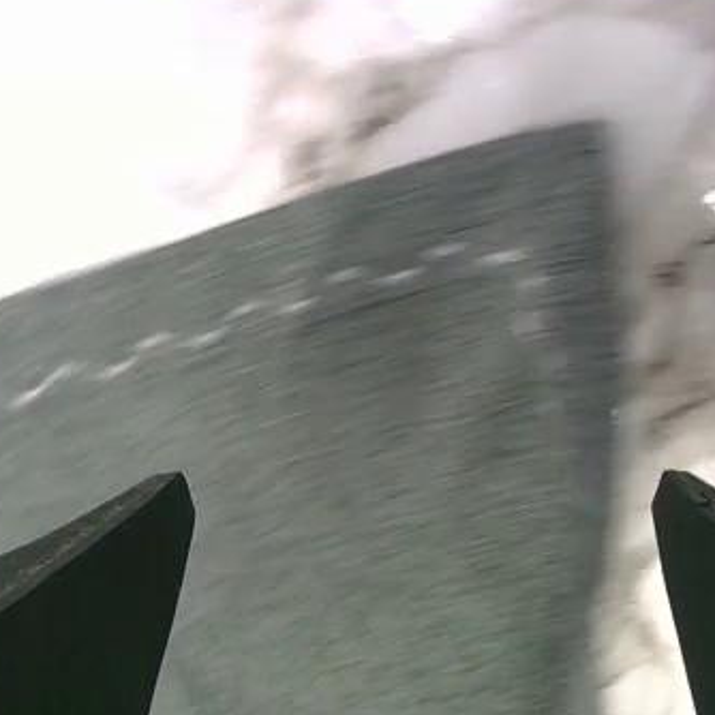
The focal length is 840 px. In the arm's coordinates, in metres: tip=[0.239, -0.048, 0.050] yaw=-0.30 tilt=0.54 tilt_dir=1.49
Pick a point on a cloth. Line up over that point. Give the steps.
Cloth: pixel (373, 364)
Where the gripper would land: (446, 418)
Error right in the image ≈ -0.015 m
Error up in the image ≈ 0.012 m
Image right, in the arm's axes = (cos(yaw), sin(yaw)) = (cos(-0.30), sin(-0.30)) = (0.955, -0.296)
Image up, in the arm's axes = (-sin(yaw), cos(yaw)) = (0.296, 0.955)
Move = error right × image right + error up × image up = -0.015 × (0.955, -0.296) + 0.012 × (0.296, 0.955) = (-0.011, 0.016) m
Goal = tip + move = (0.239, -0.048) + (-0.011, 0.016) = (0.228, -0.032) m
Length of the move = √((-0.011)² + 0.016²) = 0.019 m
Lined up before the move (within 0.02 m)? 0.019 < 0.02, so yes
